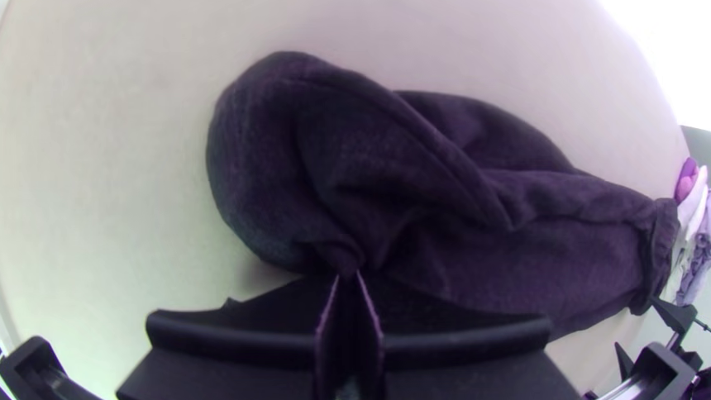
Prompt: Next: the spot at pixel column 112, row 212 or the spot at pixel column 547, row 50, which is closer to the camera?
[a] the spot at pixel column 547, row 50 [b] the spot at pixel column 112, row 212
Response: b

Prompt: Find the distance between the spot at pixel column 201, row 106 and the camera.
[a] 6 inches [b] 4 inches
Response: b

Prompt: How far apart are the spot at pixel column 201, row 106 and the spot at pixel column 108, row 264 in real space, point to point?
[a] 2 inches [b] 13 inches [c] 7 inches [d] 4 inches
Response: d

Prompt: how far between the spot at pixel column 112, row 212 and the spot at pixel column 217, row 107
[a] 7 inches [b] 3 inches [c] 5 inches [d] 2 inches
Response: b

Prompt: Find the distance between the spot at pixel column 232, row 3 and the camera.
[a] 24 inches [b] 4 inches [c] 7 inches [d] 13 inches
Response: b

